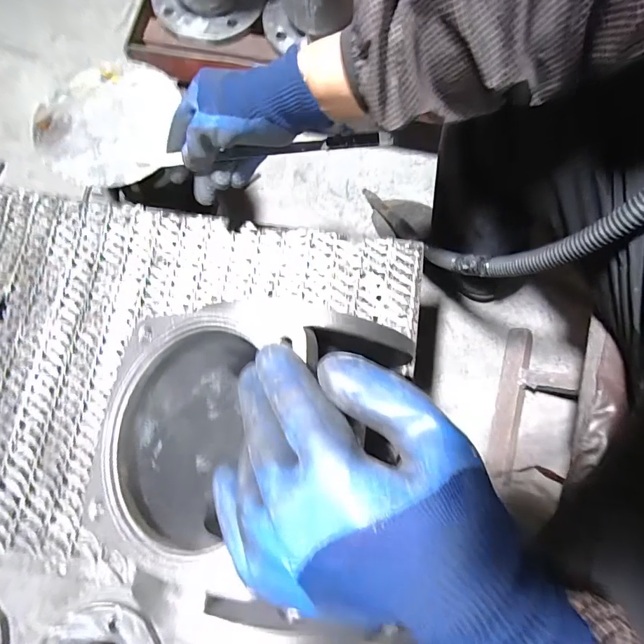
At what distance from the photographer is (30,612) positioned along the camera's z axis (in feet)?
1.762

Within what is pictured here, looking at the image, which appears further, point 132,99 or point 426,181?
point 426,181

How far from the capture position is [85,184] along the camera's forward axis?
0.444 metres

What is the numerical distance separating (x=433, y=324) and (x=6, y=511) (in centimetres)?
58.2

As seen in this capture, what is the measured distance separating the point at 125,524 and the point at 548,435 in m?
0.587

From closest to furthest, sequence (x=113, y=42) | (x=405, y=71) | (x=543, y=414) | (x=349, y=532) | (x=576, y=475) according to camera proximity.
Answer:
(x=349, y=532)
(x=405, y=71)
(x=576, y=475)
(x=543, y=414)
(x=113, y=42)

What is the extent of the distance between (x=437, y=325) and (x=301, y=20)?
500 millimetres

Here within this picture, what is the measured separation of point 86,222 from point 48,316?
11.6cm

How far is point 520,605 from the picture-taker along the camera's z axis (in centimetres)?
15.1

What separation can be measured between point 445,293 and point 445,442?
534 mm

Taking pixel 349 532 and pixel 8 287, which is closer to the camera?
pixel 349 532

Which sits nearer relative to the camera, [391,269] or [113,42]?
[391,269]

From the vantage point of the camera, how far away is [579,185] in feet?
1.156

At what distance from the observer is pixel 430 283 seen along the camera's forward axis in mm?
666

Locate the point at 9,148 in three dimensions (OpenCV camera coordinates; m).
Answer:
(-0.542, -0.301, 0.702)

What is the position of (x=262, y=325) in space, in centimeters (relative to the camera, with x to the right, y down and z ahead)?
(-6.6, 0.4, 44.7)

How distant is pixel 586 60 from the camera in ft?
0.792

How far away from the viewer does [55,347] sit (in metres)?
0.440

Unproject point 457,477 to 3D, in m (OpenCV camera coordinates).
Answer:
(0.052, 0.060, 0.157)

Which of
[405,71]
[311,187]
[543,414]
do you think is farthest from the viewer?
[311,187]

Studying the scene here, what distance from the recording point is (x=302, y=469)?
0.162 m

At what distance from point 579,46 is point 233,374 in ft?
1.058

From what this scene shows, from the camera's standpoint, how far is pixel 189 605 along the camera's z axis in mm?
222
